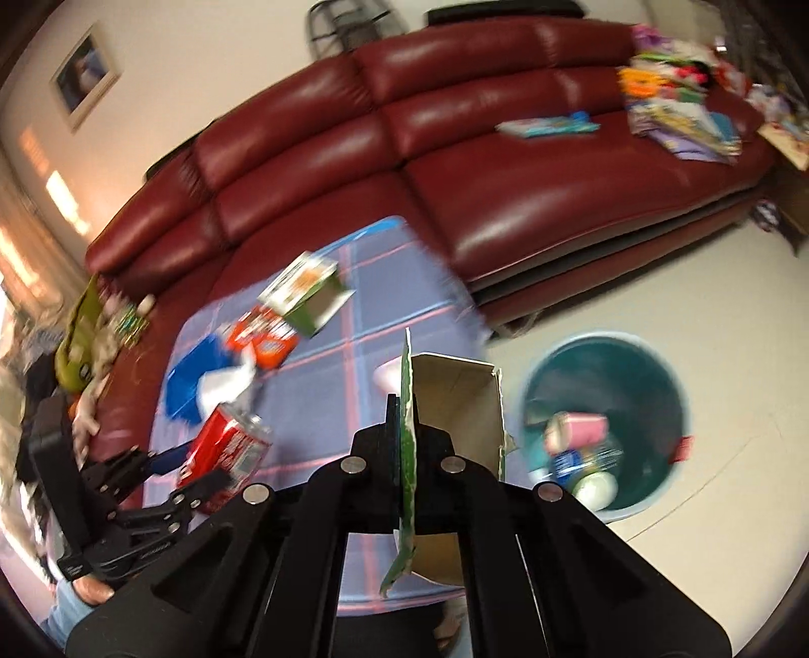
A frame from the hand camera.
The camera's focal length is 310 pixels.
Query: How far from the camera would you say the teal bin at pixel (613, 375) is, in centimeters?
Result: Roughly 35.9 centimeters
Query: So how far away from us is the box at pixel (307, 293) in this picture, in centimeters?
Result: Roughly 40.1 centimeters
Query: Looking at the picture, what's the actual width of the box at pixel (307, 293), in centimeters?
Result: Roughly 10.6 centimeters
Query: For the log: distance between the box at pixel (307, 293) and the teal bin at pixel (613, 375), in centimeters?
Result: Roughly 43.9 centimeters
